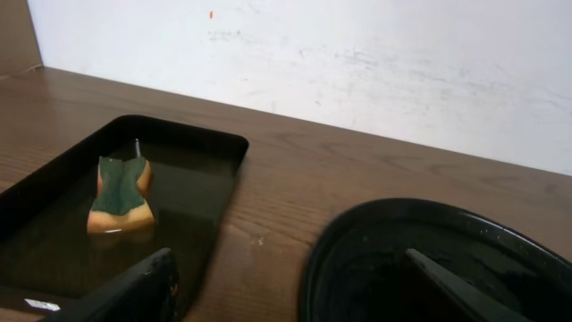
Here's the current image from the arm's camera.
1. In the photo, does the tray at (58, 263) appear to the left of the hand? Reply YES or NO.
YES
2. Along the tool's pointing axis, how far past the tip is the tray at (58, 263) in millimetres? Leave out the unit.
110
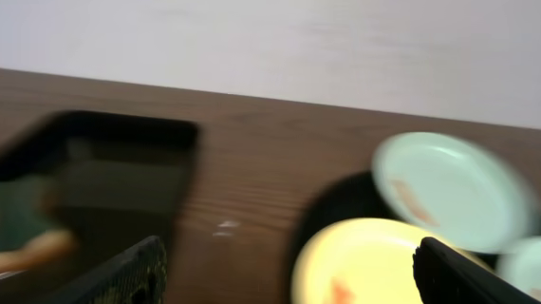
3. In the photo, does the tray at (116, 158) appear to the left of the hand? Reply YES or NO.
YES
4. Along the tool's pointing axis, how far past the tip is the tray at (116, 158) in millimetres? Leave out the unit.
268
